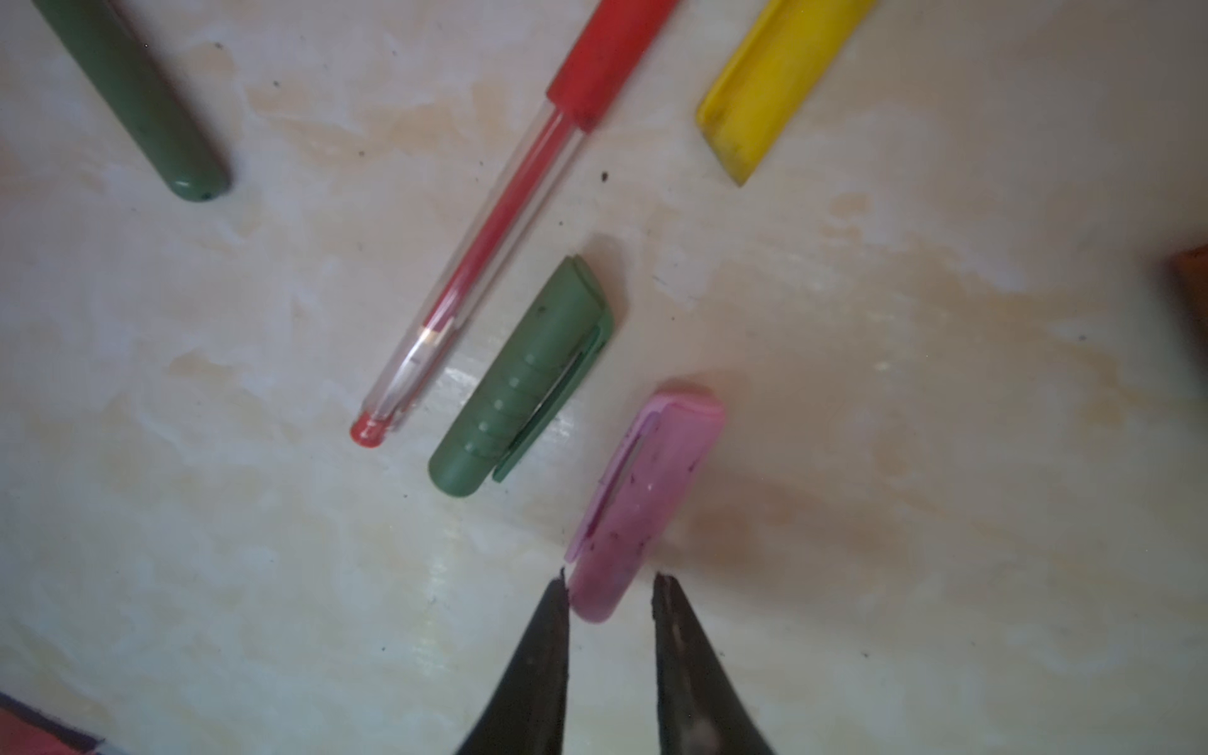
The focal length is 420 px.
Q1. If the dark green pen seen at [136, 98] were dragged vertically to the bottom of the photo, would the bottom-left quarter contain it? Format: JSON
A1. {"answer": "yes"}

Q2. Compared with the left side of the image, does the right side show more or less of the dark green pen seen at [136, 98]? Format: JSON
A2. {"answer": "less"}

